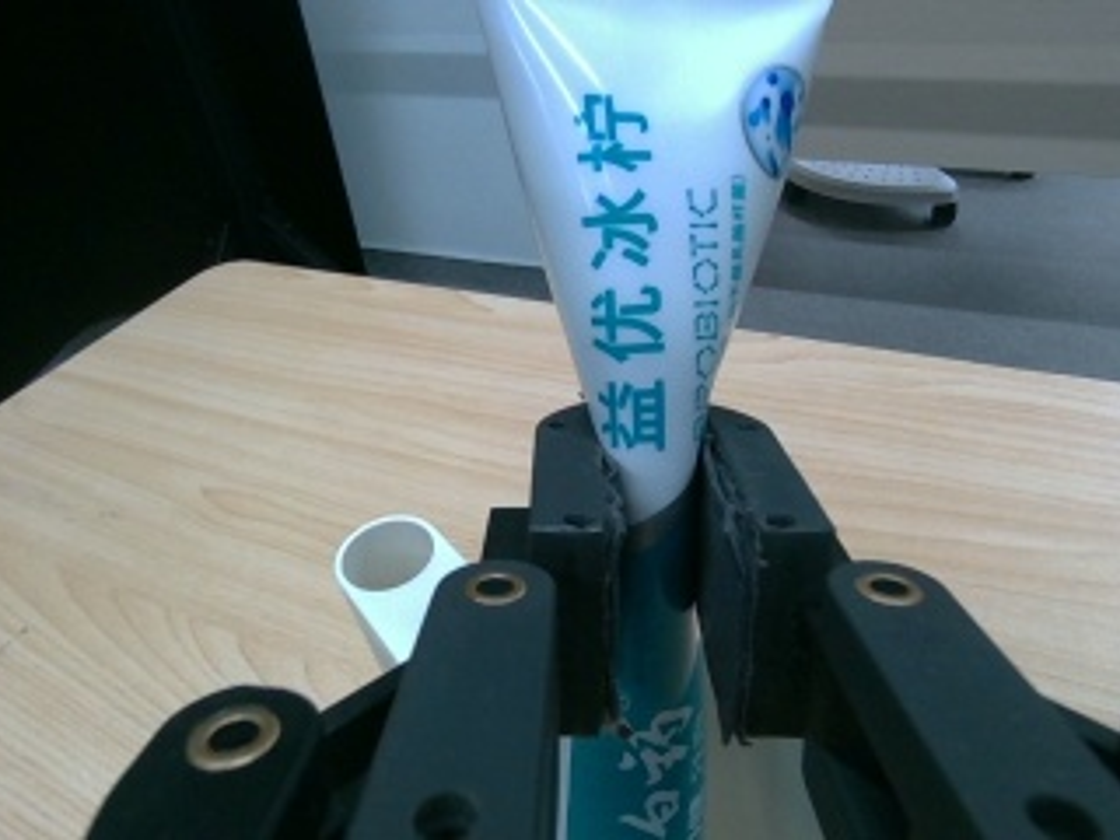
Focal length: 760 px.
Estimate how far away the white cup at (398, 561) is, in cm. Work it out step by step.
Actual span: about 2.5 cm
Edge pixels: (361, 622), (422, 524)
Span in the image = sqrt((422 - 361)^2 + (622 - 524)^2) = 115 px
Depth = focal length * actual span / span in the image = 760 * 2.5 / 115 = 16.5 cm
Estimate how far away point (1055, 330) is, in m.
1.374
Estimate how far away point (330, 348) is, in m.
0.411
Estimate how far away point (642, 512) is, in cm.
9.1
